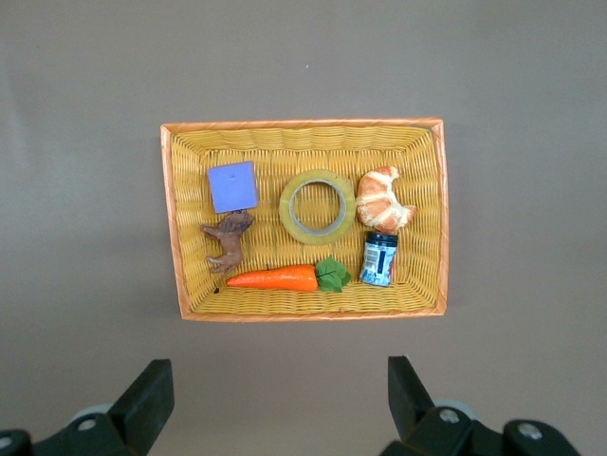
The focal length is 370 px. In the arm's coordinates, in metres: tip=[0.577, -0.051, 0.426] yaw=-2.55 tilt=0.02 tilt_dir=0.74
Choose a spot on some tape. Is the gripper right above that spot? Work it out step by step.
Tape: at (306, 235)
Spot straight below the gripper: (300, 238)
Offset right in the picture ≈ 0.011 m
Offset up in the picture ≈ 0.005 m
Picture right, in the arm's axes = (cos(yaw), sin(yaw)) = (cos(-2.55), sin(-2.55)) = (-0.830, -0.558)
Picture up, in the arm's axes = (-sin(yaw), cos(yaw)) = (0.558, -0.830)
Move = offset right * picture right + offset up * picture up = 0.011 * (-0.830, -0.558) + 0.005 * (0.558, -0.830) = (-0.006, -0.010) m
Target = tip + move = (0.577, -0.051) + (-0.006, -0.010) = (0.571, -0.061) m
Distance to move = sqrt((-0.006)^2 + (-0.010)^2) = 0.012 m
Lined up (within 0.02 m)? 0.012 < 0.02, so yes
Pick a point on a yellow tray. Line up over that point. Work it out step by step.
Yellow tray: at (346, 146)
Spot straight below the gripper: (300, 238)
Offset right in the picture ≈ 0.073 m
Offset up in the picture ≈ 0.137 m
Picture right, in the arm's axes = (cos(yaw), sin(yaw)) = (cos(-2.55), sin(-2.55)) = (-0.830, -0.558)
Picture up, in the arm's axes = (-sin(yaw), cos(yaw)) = (0.558, -0.830)
Move = offset right * picture right + offset up * picture up = 0.073 * (-0.830, -0.558) + 0.137 * (0.558, -0.830) = (0.016, -0.154) m
Target = tip + move = (0.577, -0.051) + (0.016, -0.154) = (0.593, -0.205) m
Distance to move = sqrt(0.016^2 + (-0.154)^2) = 0.155 m
Lined up to begin with (within 0.02 m)? 0.155 >= 0.02, so no
